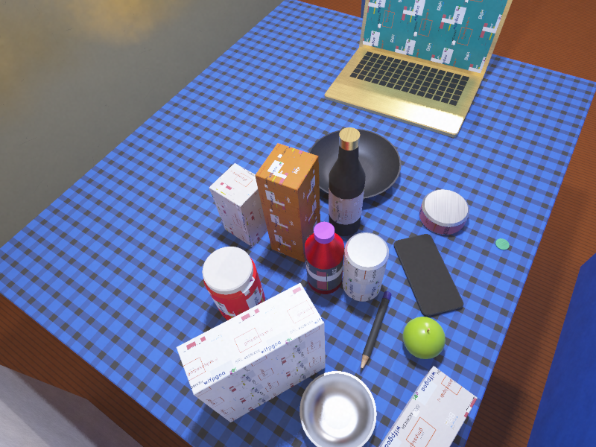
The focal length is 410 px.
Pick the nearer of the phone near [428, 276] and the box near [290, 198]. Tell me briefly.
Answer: The box, by the look of it.
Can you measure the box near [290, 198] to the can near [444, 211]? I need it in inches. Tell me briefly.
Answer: approx 12.5 inches
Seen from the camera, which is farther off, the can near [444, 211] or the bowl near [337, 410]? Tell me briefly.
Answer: the can
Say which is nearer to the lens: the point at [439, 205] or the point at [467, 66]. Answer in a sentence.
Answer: The point at [439, 205] sits closer.
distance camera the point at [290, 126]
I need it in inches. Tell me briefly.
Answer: 37.0 inches from the camera.
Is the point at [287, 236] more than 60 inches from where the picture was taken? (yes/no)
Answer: No
